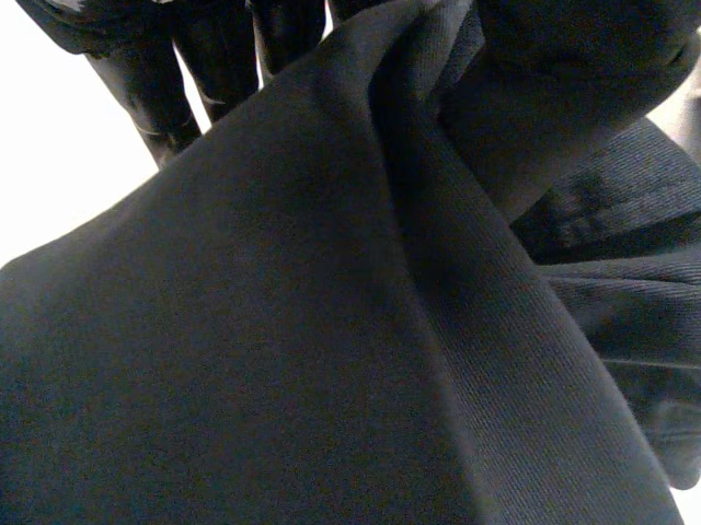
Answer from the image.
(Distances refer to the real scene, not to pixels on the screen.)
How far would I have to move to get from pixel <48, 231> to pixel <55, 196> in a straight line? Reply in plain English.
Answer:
Around 4.2 centimetres.
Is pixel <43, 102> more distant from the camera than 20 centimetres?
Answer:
Yes
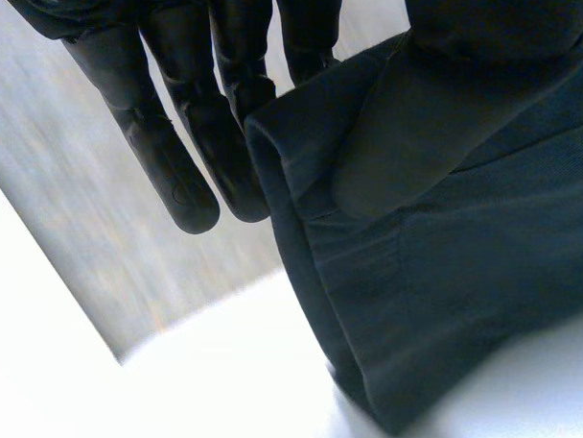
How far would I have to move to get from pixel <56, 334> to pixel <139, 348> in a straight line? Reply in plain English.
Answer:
Around 14.5 centimetres.
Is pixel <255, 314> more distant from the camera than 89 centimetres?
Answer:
No
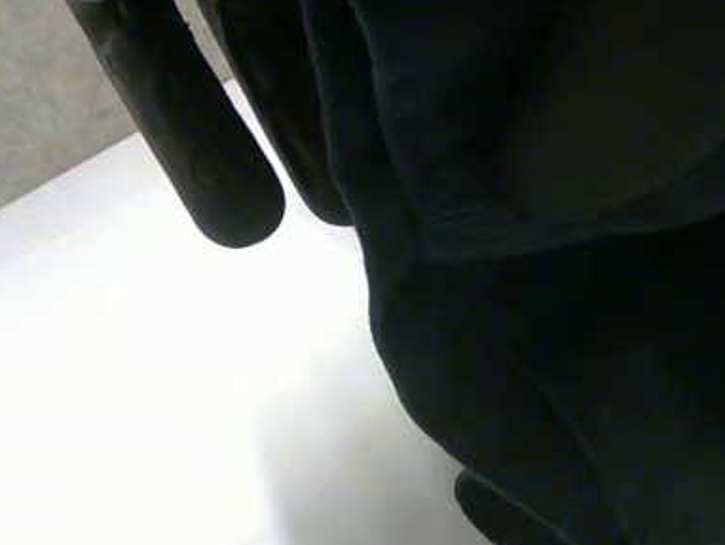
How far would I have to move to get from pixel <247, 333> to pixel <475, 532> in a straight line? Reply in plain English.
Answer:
Around 16.8 centimetres.
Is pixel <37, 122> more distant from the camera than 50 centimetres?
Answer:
Yes
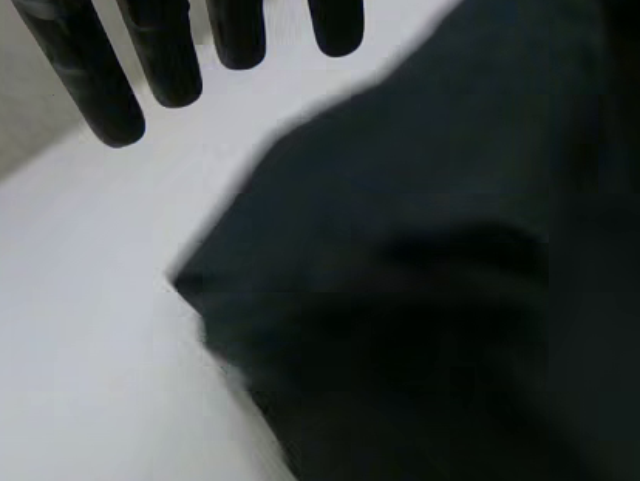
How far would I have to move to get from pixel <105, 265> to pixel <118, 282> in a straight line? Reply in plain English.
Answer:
Around 3.5 centimetres.
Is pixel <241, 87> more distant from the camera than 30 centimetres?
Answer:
Yes
